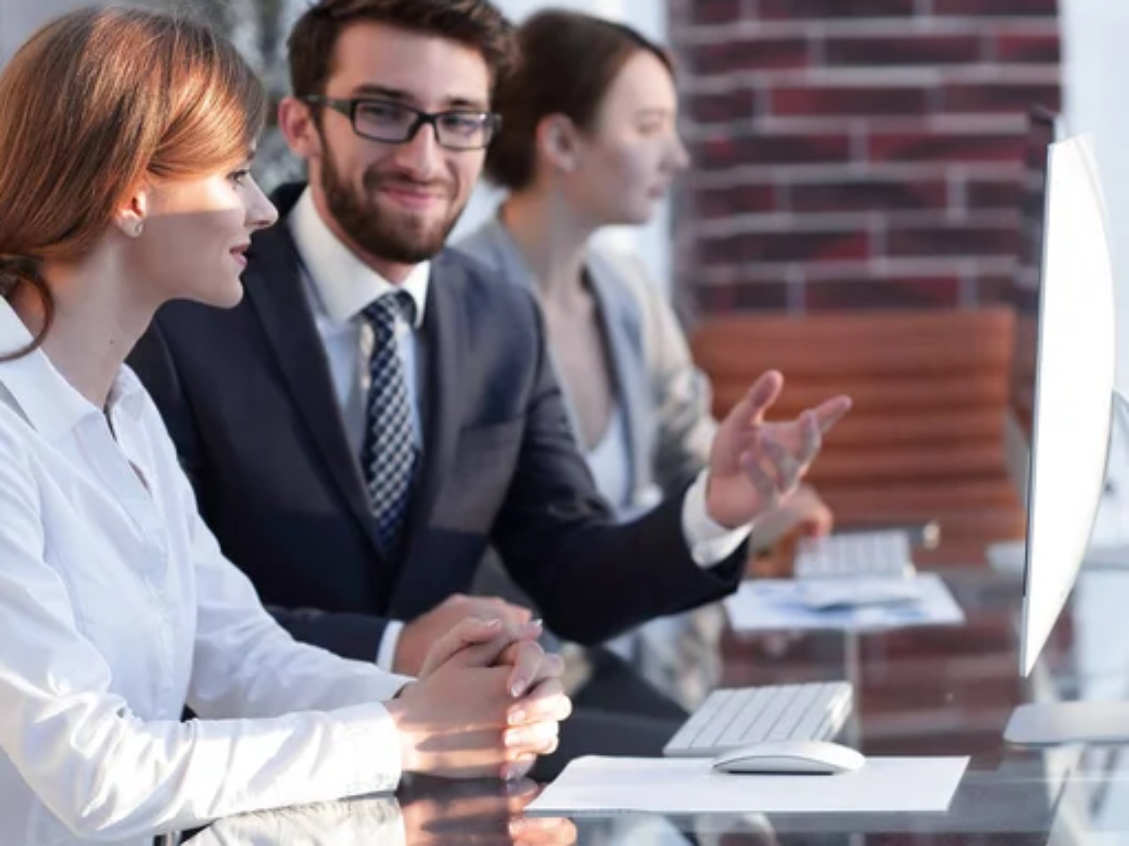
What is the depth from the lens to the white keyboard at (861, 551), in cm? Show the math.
Edges: (795, 556), (910, 553)
Actual size across the view ≈ 11.9 cm
Size in the image = sqrt((910 - 795)^2 + (556 - 553)^2) = 115 px
Focal length ≈ 3830 px
Distance from the camera = focal length * actual size / size in the image = 3830 * 11.9 / 115 = 396.3 cm
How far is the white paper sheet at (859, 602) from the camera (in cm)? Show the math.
Edges: (726, 608), (955, 599)
Actual size across the view ≈ 22.0 cm
Size in the image = sqrt((955 - 726)^2 + (608 - 599)^2) = 229 px
Distance from the camera = focal length * actual size / size in the image = 3830 * 22.0 / 229 = 367.9 cm
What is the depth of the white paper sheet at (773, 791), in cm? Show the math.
Edges: (545, 786), (959, 786)
Actual size across the view ≈ 30.6 cm
Size in the image = 959 - 545 = 414 px
Distance from the camera = focal length * actual size / size in the image = 3830 * 30.6 / 414 = 283.1 cm
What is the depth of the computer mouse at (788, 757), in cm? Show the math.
Edges: (715, 758), (865, 758)
Actual size across the view ≈ 11.3 cm
Size in the image = 865 - 715 = 150 px
Distance from the camera = focal length * actual size / size in the image = 3830 * 11.3 / 150 = 288.5 cm
